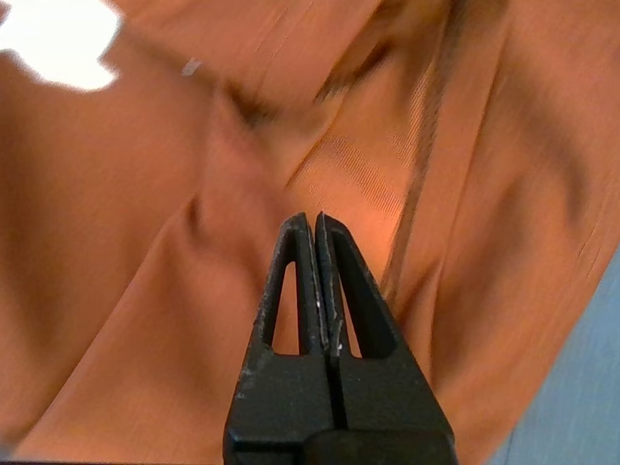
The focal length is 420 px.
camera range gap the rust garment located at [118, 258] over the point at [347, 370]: 7.2 cm
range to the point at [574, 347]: 17.7 cm
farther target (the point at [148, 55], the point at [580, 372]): The point at [580, 372]
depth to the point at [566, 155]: 16.2 cm
